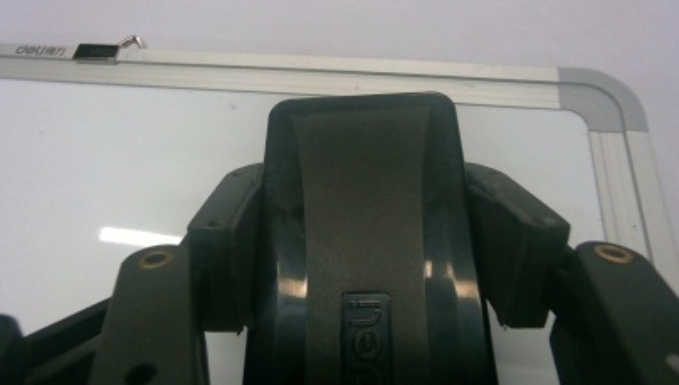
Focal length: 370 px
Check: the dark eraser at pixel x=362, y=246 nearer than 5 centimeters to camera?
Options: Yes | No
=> No
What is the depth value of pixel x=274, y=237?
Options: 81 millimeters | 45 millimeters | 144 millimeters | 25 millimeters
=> 81 millimeters
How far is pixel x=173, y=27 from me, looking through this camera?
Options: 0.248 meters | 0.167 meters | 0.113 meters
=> 0.167 meters
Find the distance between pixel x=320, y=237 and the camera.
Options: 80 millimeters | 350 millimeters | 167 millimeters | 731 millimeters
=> 80 millimeters
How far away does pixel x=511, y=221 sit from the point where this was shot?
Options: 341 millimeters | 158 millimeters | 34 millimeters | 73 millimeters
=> 73 millimeters
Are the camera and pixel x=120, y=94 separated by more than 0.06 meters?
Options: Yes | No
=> Yes
